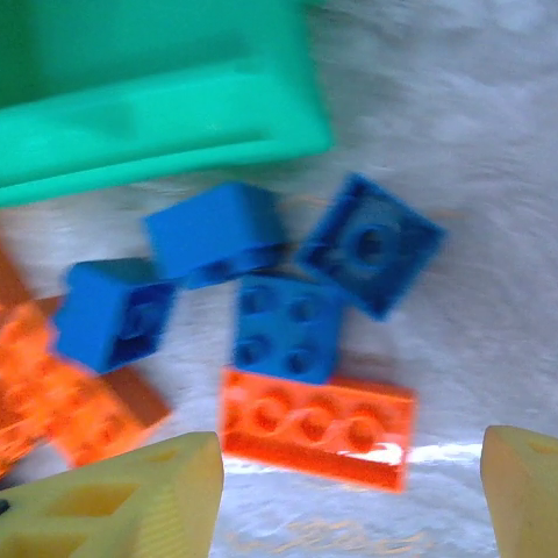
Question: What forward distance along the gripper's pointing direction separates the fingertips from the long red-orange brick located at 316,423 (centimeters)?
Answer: 4.7 centimeters

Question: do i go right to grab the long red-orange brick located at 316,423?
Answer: no

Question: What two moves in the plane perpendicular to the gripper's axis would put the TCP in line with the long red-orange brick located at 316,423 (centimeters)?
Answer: left: 1.1 centimeters and down: 3.6 centimeters

